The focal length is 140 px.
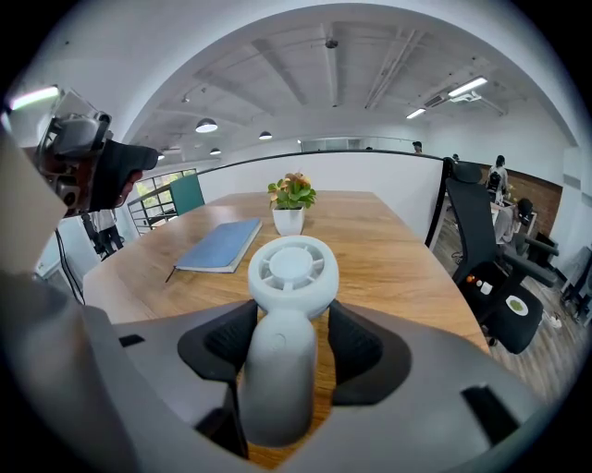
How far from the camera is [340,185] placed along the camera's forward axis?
2.604ft

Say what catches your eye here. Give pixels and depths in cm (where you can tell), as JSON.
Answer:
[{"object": "fan", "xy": [291, 278], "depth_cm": 9.0}, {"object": "flower pot", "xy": [291, 204], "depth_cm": 29.4}, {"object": "notebook", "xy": [220, 245], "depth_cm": 29.6}, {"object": "office chair", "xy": [486, 269]}]

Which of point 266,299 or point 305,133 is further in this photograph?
point 305,133

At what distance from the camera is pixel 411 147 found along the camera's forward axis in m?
4.290

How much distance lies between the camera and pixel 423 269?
0.636 ft

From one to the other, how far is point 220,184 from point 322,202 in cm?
87.3

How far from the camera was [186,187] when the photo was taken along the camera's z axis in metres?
1.202

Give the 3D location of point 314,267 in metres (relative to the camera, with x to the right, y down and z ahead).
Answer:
(0.013, 0.023, 0.097)

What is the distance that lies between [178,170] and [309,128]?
19.073 ft

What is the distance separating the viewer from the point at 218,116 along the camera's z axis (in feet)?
12.872

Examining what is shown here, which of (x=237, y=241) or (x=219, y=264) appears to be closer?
(x=219, y=264)

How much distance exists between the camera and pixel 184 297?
0.179 meters

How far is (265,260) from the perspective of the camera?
0.106m

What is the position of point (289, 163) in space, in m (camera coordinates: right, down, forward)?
(-0.040, -0.436, 0.810)

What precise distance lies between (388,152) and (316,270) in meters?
0.873

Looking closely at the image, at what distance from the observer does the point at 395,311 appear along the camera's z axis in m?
0.141

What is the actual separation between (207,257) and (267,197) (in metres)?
0.561

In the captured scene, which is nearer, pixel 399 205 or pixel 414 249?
pixel 414 249
